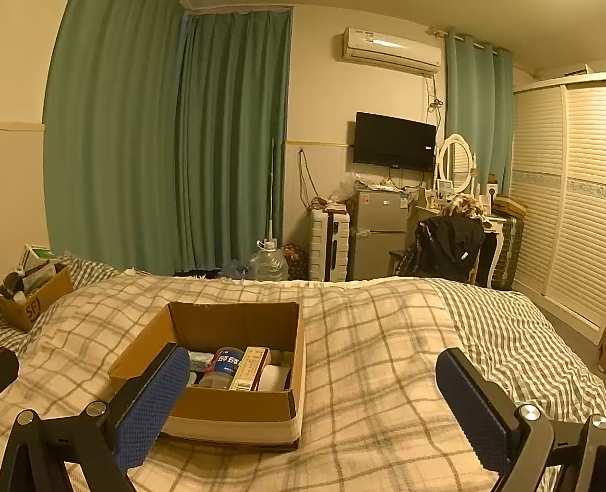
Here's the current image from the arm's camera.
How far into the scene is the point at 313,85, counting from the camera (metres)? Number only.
2.25

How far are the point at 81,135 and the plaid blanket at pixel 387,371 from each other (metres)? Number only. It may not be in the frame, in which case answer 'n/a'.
1.46

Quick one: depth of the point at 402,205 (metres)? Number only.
2.16

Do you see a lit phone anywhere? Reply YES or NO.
NO

